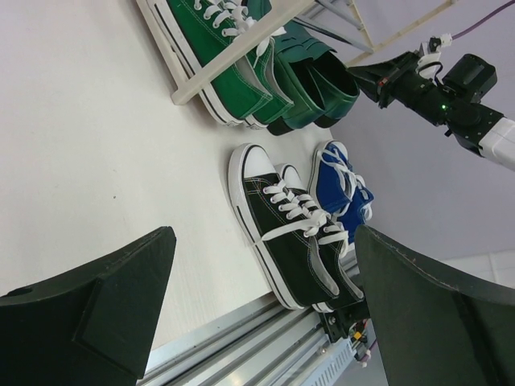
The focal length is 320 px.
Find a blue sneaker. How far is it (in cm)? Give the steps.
Position in the image: (333, 184)
Endpoints: (311, 174), (356, 182)
Apparent span = sqrt((356 - 311)**2 + (182 - 174)**2) = 46 px
Actual span ~ 9.2 cm
Depth = focal length * actual span / apparent span = 320 * 9.2 / 46 = 64.0 cm
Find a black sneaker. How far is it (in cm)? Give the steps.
Position in the image: (279, 229)
Endpoints: (245, 144), (321, 301)
Apparent span = sqrt((321 - 245)**2 + (301 - 144)**2) = 174 px
Actual span ~ 24.9 cm
Depth = focal length * actual span / apparent span = 320 * 24.9 / 174 = 45.8 cm
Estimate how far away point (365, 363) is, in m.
0.575
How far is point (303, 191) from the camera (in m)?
0.532
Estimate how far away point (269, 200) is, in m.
0.441
